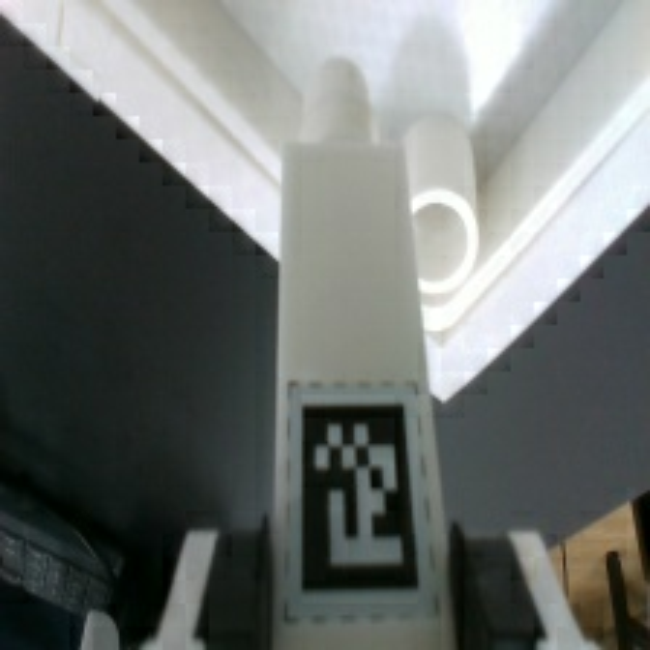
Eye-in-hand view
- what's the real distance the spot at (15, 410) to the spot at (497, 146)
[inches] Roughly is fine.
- I'd say 14 in.
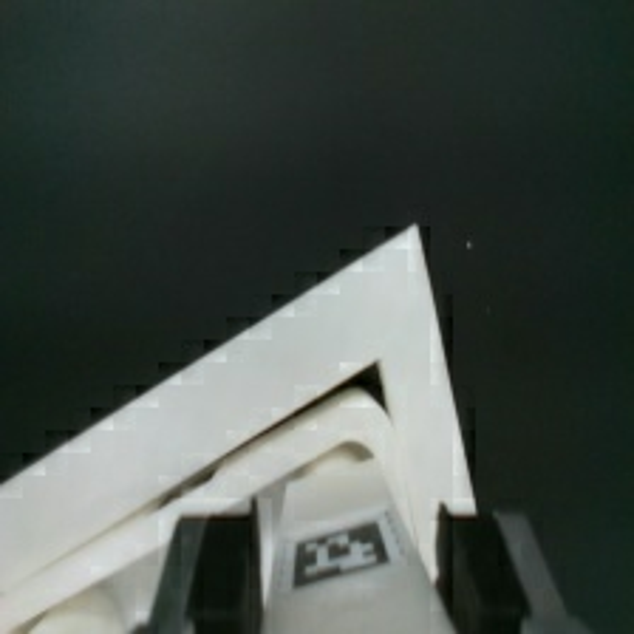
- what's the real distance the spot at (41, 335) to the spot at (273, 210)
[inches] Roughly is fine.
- I'd say 4 in.
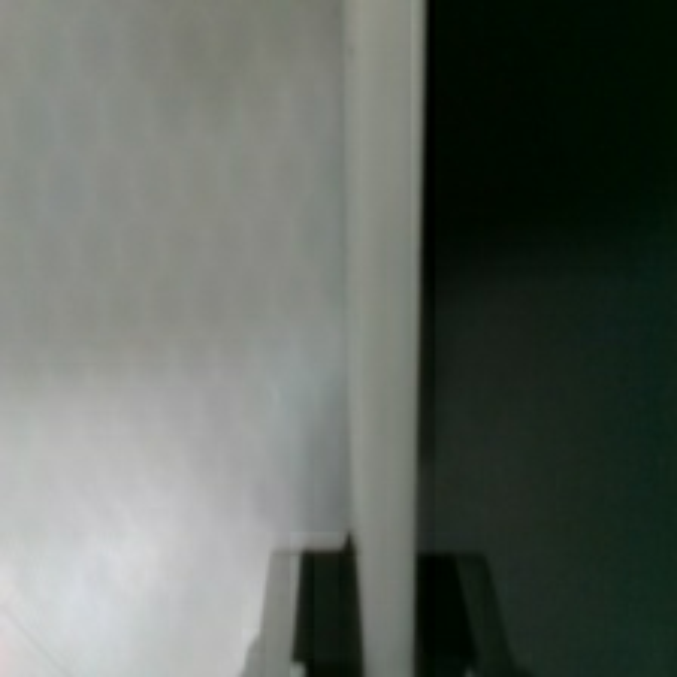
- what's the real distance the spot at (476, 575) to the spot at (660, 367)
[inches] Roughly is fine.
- I'd say 2 in.
